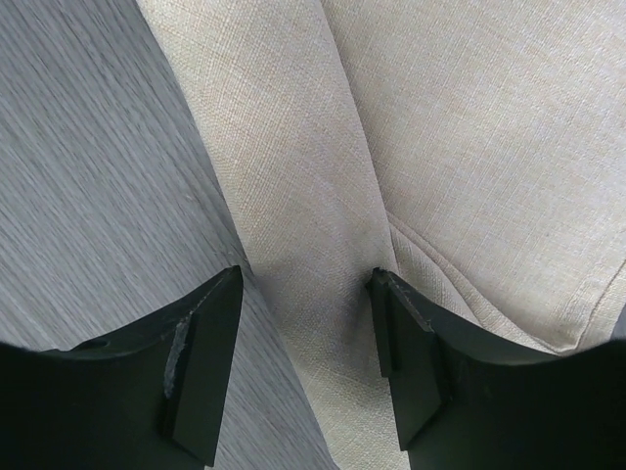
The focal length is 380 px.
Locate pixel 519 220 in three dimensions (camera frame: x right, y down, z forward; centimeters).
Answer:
(8.5, -0.6, 15.7)

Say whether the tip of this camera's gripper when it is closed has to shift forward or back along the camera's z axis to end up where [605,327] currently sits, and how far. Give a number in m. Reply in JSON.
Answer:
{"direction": "forward", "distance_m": 0.024}

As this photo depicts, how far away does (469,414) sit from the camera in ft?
0.201

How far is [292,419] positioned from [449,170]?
0.133m

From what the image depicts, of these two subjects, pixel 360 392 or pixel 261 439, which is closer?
pixel 360 392

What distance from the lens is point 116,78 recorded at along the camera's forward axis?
0.446ft

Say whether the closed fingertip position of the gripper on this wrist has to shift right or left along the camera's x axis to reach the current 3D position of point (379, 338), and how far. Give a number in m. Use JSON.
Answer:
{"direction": "right", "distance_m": 0.026}

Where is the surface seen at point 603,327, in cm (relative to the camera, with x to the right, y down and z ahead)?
(13.2, 4.2, 17.3)

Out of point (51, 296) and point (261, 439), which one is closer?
point (51, 296)

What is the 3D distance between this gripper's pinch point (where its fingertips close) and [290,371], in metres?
0.051

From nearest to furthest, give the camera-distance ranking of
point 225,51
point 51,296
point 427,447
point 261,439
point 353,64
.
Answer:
point 427,447 → point 225,51 → point 353,64 → point 51,296 → point 261,439

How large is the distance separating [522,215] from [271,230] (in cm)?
10.4

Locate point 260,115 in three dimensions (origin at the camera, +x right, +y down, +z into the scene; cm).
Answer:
(-1.7, -3.7, 11.8)

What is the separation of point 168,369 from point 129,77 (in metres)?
0.108

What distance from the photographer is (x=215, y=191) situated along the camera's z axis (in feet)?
0.489

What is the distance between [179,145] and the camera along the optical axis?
0.471ft

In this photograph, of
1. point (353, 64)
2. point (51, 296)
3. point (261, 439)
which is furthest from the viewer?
point (261, 439)

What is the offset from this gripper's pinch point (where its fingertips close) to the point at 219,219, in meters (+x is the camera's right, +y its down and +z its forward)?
(-0.035, -0.024, 0.003)

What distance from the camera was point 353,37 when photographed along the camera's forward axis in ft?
0.444

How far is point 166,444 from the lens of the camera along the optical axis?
0.079 m

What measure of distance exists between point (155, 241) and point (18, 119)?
6.4 centimetres

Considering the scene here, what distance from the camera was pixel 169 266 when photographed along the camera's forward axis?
157 mm

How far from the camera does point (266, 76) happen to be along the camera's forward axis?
11.7 cm

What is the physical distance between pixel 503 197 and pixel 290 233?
0.293ft

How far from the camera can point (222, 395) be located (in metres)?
0.121

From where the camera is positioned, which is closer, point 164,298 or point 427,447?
point 427,447

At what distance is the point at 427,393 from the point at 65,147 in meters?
0.148
